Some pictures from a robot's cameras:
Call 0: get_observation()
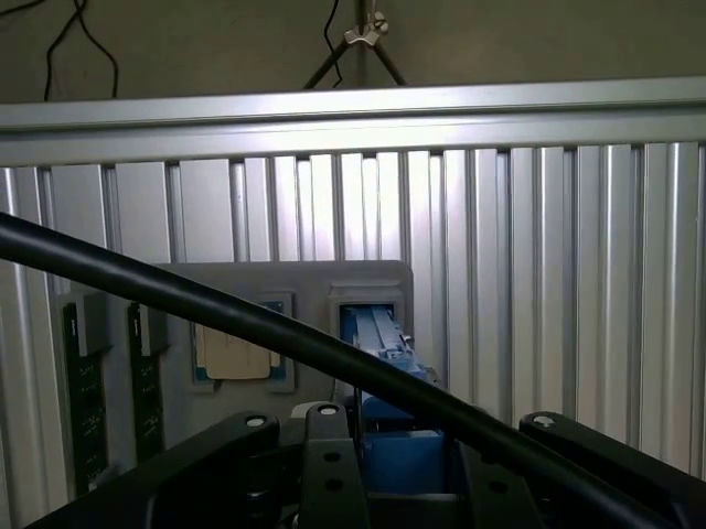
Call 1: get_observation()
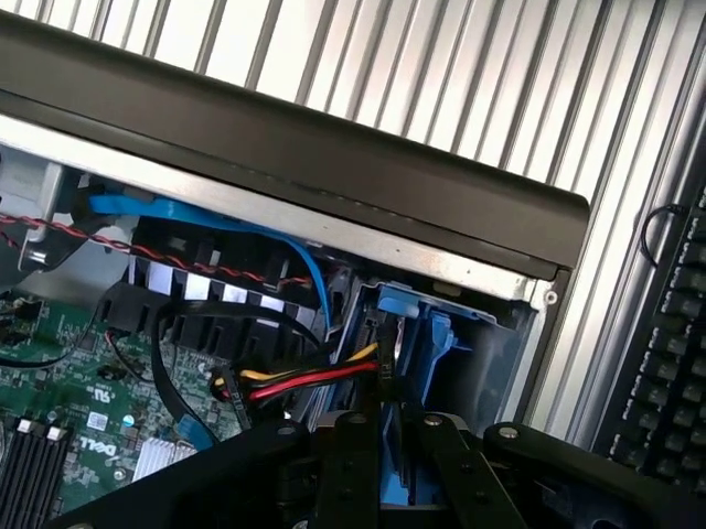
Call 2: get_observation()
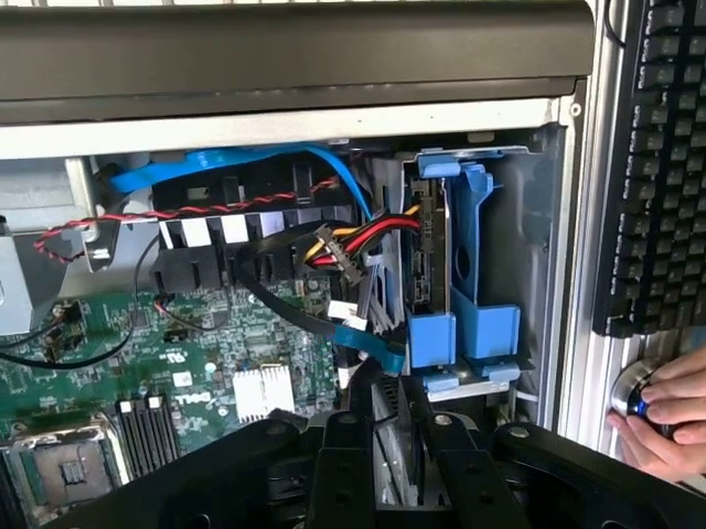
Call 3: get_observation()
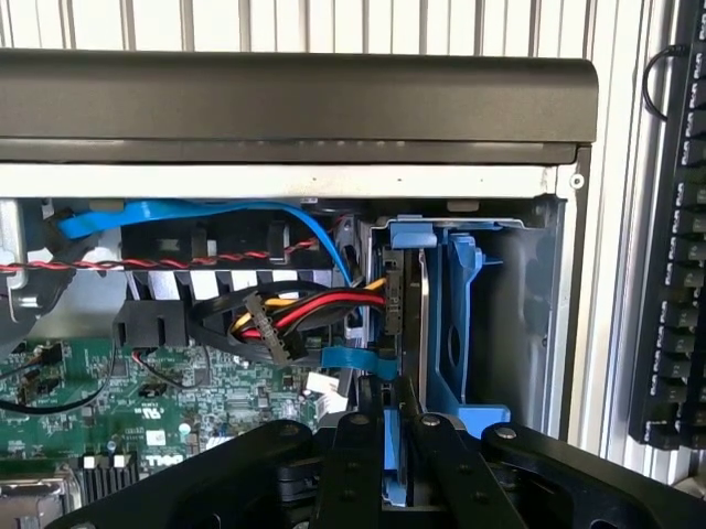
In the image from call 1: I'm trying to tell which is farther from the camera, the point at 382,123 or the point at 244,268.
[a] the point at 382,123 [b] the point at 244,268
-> a
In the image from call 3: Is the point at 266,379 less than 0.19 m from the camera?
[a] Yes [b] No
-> b
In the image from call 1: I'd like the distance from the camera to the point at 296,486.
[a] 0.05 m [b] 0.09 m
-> b
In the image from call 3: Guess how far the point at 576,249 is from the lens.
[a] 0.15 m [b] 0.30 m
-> a
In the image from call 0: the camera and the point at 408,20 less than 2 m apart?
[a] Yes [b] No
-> a
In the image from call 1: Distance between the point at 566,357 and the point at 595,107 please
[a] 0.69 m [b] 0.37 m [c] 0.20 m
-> c
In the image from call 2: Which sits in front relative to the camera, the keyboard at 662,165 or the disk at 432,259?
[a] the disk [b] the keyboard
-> a
